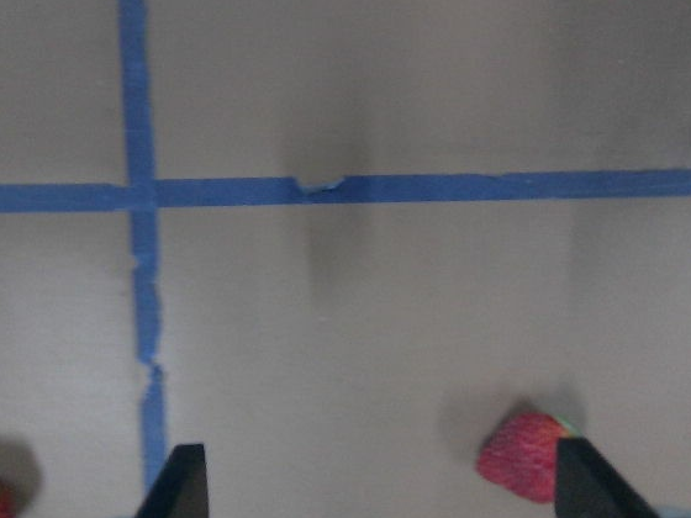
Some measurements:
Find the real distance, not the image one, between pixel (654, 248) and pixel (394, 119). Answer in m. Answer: approx 0.110 m
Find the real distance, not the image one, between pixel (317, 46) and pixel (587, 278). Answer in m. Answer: approx 0.130 m
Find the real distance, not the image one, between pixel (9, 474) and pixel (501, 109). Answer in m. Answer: approx 0.226 m
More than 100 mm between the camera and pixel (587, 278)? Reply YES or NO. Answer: YES
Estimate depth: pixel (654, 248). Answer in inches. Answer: Somewhere near 8.5 in.
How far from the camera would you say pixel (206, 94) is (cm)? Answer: Looks like 19.2 cm.
